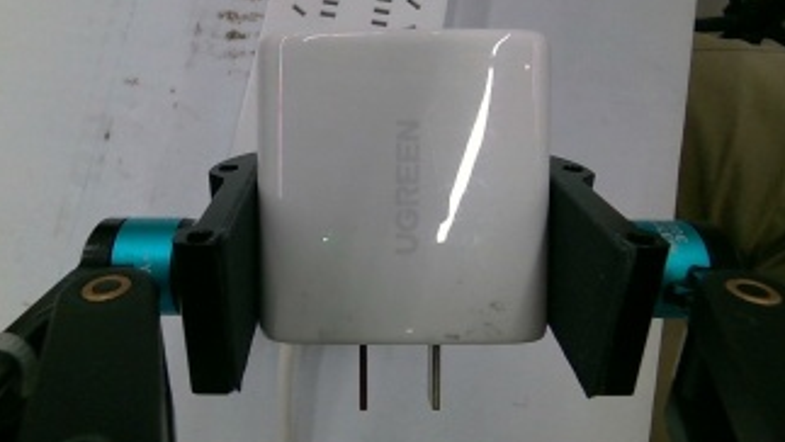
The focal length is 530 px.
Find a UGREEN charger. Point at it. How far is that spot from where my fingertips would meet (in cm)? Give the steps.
Where the fingertips would meet: pixel (392, 222), depth ≈ 11.4 cm
UGREEN charger: pixel (402, 112), depth ≈ 9.1 cm
Ahead = object depth - fingertip depth = 9.1 - 11.4 = -2.3 cm
Right of the fingertips ≈ 0.0 cm
Down from the fingertips ≈ -2.0 cm
Distance = sqrt(ahead^2 + right^2 + down^2) = sqrt((-2.3)^2 + 0.0^2 + (-2.0)^2) = 3.0 cm
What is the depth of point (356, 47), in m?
0.09
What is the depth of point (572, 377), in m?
0.25
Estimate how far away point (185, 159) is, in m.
0.28
